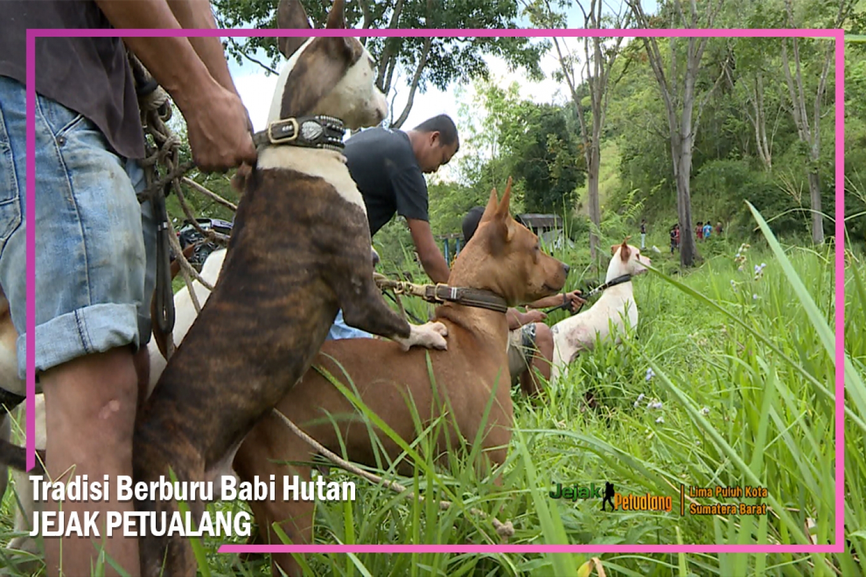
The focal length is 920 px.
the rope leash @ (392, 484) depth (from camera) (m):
2.08
